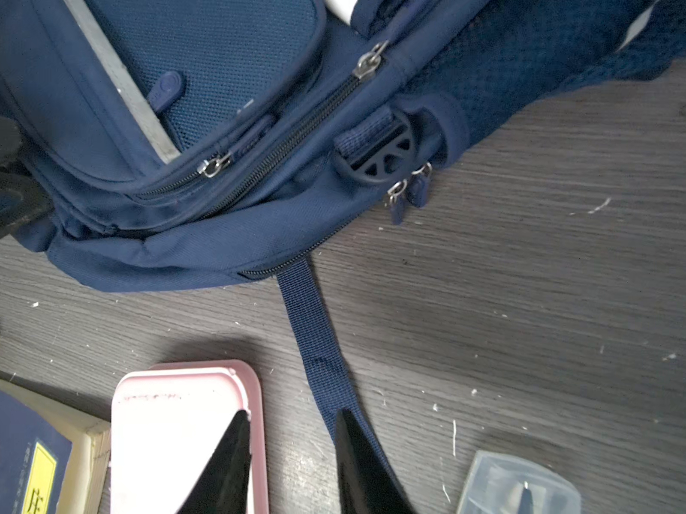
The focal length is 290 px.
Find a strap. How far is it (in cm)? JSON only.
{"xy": [325, 366], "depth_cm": 17.2}
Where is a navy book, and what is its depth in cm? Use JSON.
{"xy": [13, 459], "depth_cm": 20.4}
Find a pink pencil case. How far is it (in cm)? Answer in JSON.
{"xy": [176, 404], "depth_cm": 16.1}
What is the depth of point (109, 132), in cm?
15.6
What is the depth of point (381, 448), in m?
0.160
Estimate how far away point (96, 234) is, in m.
0.172
